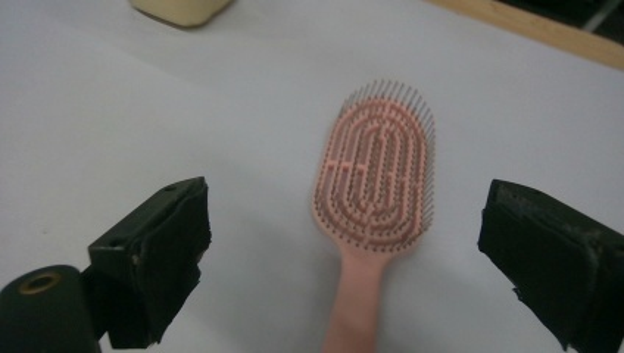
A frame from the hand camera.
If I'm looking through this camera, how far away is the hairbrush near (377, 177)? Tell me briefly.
Along the camera's viewing axis, the hairbrush near (377, 177) is 20.6 cm out.
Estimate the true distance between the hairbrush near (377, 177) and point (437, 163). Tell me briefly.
The distance from the hairbrush near (377, 177) to point (437, 163) is 5.4 cm.
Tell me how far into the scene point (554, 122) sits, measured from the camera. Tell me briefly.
In camera coordinates, point (554, 122) has a depth of 26.3 cm.
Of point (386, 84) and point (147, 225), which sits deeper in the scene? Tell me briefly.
As for point (386, 84) and point (147, 225), the farther away is point (386, 84).
